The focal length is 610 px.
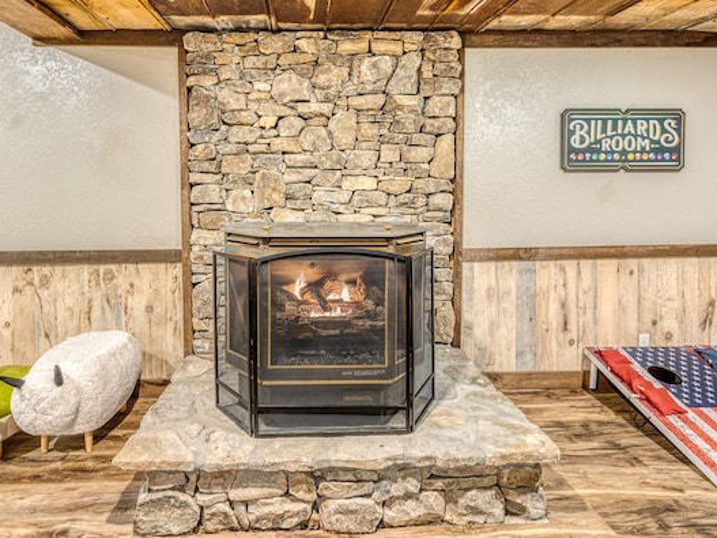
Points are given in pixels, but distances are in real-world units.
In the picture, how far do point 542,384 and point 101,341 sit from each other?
2.71 meters

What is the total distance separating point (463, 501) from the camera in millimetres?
2439

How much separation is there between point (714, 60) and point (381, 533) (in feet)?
11.8

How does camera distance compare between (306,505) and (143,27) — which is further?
(143,27)

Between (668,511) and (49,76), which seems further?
(49,76)

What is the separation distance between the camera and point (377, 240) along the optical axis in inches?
104

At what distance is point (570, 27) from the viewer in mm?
3735

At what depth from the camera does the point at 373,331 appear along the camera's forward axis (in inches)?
104

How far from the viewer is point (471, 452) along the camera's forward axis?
2401 millimetres

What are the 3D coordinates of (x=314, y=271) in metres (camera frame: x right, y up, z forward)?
(-0.19, -0.01, 2.63)

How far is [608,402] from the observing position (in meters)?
3.72

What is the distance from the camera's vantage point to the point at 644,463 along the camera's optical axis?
2.90 meters

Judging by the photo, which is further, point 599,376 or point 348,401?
point 599,376

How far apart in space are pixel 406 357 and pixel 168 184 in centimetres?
208

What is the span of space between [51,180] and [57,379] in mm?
1475

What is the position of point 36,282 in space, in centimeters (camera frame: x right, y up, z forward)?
(-200, -8, 384)

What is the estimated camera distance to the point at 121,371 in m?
3.28

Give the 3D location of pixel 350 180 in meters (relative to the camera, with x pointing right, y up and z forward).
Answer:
(-0.05, 0.55, 3.82)

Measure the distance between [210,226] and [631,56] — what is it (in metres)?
2.90

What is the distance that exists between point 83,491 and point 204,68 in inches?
95.9

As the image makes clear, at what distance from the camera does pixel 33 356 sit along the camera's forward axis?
388cm
